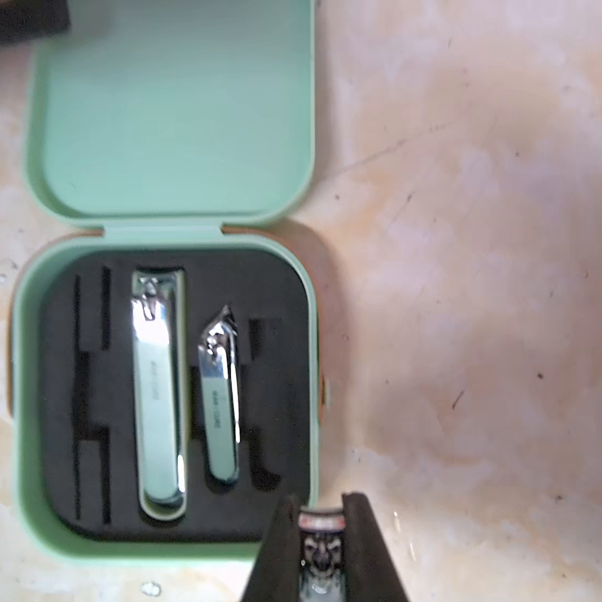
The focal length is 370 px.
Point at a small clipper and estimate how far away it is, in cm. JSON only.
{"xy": [219, 368], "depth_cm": 13.5}
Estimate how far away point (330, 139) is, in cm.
15.0
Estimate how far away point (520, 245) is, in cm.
14.8
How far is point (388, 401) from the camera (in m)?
0.146
